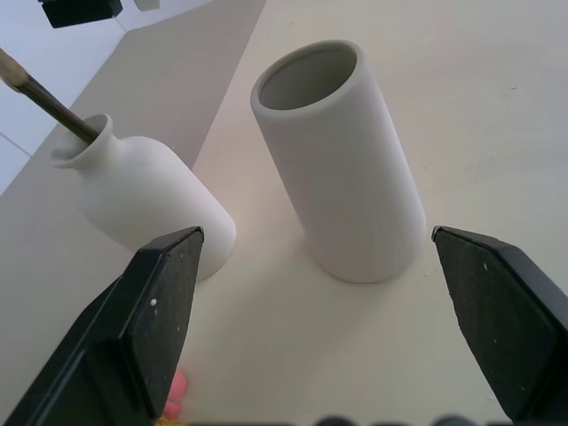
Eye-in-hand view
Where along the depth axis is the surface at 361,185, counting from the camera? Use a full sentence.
In this image, the depth of the surface at 361,185 is roughly 0.167 meters.
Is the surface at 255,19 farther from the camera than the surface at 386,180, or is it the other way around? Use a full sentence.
Between the surface at 255,19 and the surface at 386,180, the greater distance from the camera belongs to the surface at 255,19.
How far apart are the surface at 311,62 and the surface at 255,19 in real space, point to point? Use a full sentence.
The straight-line distance between the surface at 311,62 and the surface at 255,19 is 0.492 meters.
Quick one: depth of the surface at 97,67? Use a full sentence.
Relative to the camera, the surface at 97,67 sits at a depth of 0.807 meters.
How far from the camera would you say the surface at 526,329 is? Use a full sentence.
The camera is separated from the surface at 526,329 by 0.064 meters.
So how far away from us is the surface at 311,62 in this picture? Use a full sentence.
From where the picture was taken, the surface at 311,62 is about 0.171 meters away.
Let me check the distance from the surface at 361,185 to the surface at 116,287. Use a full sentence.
A straight line from the surface at 361,185 to the surface at 116,287 would be 0.125 meters long.
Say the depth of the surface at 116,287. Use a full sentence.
The picture puts the surface at 116,287 at a depth of 0.066 meters.
